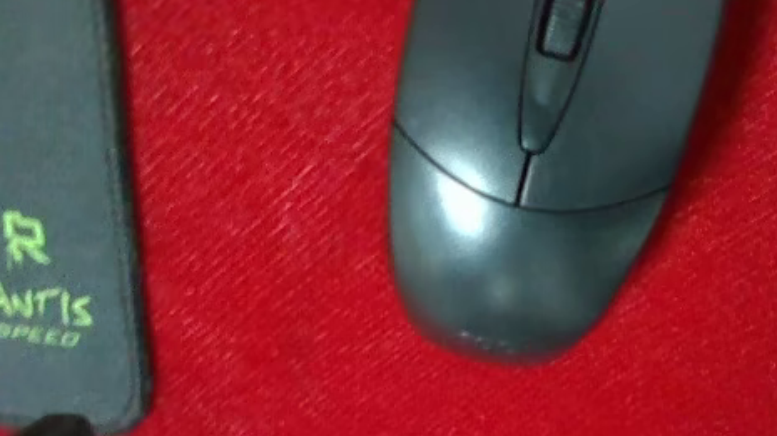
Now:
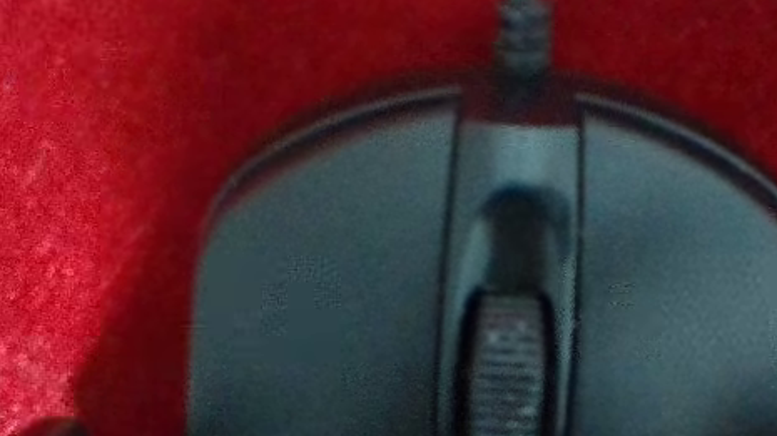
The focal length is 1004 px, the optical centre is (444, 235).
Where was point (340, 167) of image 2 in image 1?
out of view
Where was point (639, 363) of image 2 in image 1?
[635, 2]
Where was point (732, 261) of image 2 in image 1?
out of view
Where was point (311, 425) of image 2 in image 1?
[473, 10]
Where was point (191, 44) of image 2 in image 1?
out of view
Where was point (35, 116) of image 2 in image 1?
out of view
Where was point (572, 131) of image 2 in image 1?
out of view
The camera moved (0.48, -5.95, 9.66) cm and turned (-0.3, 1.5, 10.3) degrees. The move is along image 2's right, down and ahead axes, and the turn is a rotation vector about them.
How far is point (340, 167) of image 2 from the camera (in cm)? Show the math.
Match in image 1: out of view, so can't triangulate
Depth ≈ 8.8 cm
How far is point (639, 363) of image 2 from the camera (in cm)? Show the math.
Match in image 1: (635, 2)
Lens distortion: small
Without the rotation = (635, 2) rotated by (0.3, -1.5, -10.3) degrees = (563, -31)
Disparity in y = -31 - 363 = -394 px
Pixels from centre = -31 - 235 = -266 px
Depth = (focal length · move down - pixels from centre · move ahead) / disparity = (1004 · (-5.95) - (-266) · 9.66) / (-394) = (-5973.8 - (-2569.56)) / (-394) = -3404.24 / (-394) = 8.6 cm
